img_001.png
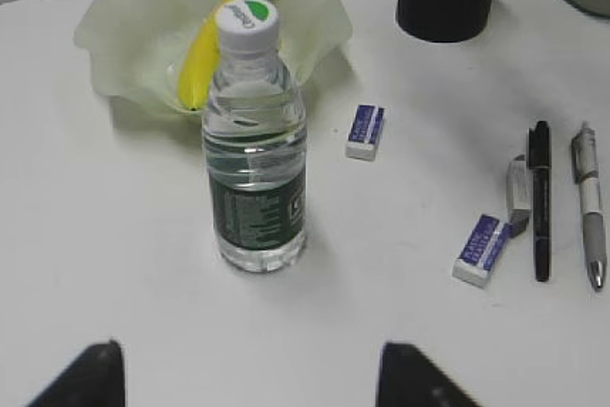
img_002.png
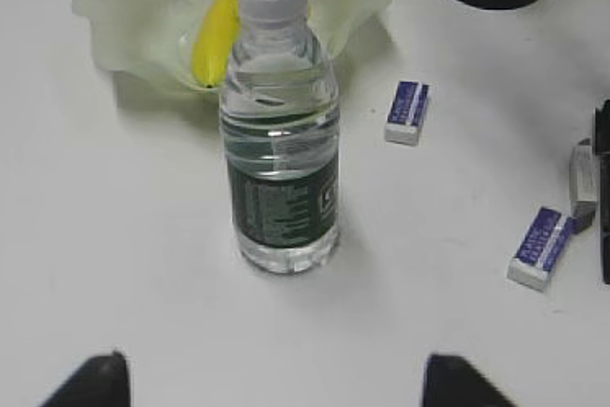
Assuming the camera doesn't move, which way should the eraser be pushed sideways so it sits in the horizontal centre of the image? Left
